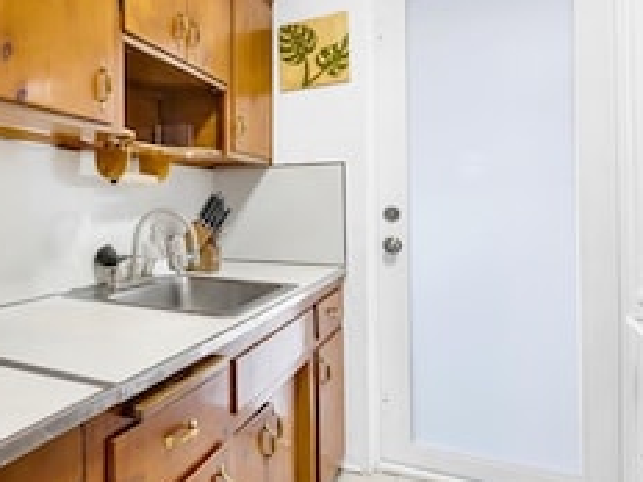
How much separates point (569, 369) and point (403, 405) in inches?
23.3

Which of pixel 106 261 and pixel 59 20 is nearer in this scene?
pixel 59 20

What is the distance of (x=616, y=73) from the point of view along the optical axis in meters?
2.36

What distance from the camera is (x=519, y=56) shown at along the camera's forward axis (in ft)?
8.04

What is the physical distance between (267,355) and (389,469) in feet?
4.39

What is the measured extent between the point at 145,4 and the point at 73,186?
1.83 ft

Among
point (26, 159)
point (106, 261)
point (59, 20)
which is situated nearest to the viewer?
point (59, 20)

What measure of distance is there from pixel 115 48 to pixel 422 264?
5.36ft

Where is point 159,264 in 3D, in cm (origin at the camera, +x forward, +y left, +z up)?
(191, 59, -8)

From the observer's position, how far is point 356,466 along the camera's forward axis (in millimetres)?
2569

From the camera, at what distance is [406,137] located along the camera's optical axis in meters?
2.52

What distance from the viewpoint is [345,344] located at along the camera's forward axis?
2.52 m

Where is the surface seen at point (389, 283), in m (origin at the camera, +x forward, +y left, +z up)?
(2.57, -0.20, -0.17)

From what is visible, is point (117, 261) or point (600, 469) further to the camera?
point (600, 469)

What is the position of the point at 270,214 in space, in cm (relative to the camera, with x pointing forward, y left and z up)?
(253, 28, 12)

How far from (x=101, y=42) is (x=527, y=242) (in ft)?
5.89

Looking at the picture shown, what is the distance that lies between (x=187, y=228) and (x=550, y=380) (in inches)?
57.1

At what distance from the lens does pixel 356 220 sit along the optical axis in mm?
2484

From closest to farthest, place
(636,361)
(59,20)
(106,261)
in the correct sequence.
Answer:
1. (59,20)
2. (106,261)
3. (636,361)

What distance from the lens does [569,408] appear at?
2.48 meters

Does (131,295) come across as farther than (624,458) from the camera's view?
No

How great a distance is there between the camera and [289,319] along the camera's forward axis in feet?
5.52

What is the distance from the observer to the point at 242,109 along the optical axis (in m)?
2.17
